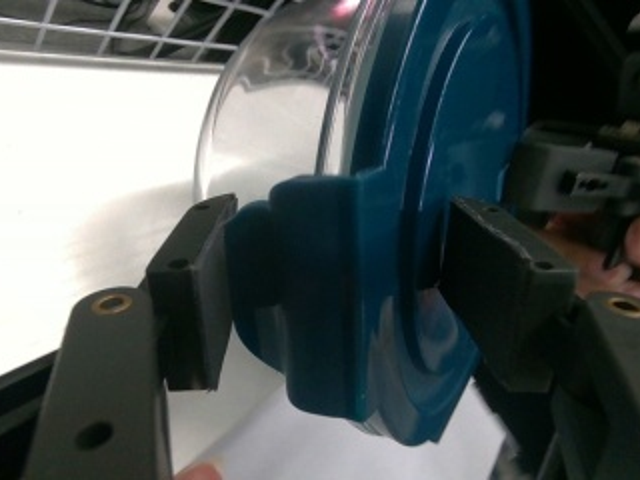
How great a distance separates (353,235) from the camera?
0.284 ft

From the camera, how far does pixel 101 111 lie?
0.400 meters

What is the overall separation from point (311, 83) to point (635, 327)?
92mm

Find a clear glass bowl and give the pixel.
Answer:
(281, 91)

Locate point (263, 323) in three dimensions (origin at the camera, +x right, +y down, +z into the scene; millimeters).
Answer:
(-14, 20, 105)

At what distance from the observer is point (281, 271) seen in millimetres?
93

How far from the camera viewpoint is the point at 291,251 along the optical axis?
9.1 cm

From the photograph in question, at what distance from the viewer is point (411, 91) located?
95mm

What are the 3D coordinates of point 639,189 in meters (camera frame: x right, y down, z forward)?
(0.117, -0.019, 0.160)

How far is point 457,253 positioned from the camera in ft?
0.354

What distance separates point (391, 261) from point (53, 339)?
27.6 cm

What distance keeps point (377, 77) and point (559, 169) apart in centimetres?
9.7

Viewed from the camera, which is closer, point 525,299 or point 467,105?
point 525,299

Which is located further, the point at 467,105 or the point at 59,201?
the point at 59,201

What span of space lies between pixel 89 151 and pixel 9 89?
0.248 feet

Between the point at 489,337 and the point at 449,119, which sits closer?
the point at 489,337

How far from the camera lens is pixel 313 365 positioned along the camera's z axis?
0.096m

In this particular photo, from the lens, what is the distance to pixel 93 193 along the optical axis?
0.355 meters
